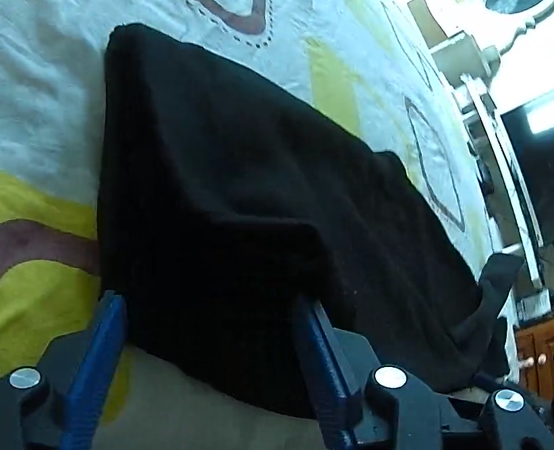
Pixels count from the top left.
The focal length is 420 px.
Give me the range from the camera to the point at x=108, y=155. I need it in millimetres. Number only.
150
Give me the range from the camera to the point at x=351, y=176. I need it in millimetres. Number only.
300
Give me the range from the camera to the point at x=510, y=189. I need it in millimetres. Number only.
1846
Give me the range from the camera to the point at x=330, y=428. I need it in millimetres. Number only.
82
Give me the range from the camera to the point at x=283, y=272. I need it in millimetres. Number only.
130
